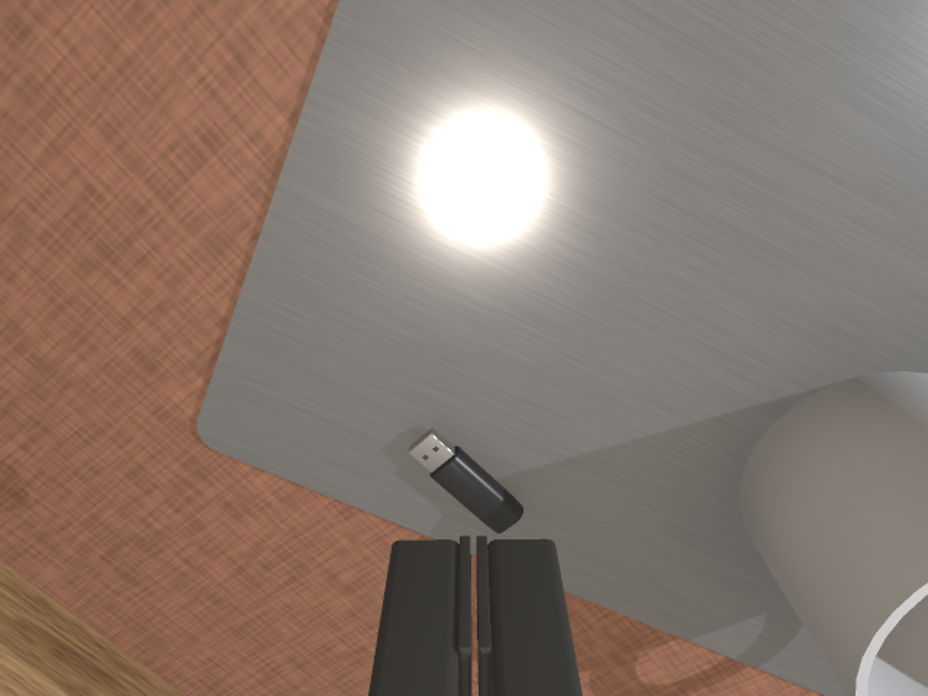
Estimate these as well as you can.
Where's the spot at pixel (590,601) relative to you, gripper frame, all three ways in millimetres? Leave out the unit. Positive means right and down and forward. [51, 115, 87]
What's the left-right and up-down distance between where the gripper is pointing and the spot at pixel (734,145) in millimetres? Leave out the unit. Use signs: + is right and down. [77, -65]
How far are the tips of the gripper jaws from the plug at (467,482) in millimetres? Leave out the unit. 96
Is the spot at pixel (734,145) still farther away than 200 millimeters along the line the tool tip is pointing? no
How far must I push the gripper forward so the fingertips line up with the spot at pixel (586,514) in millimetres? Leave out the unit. 90
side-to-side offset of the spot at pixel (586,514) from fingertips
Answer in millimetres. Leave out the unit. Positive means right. 45
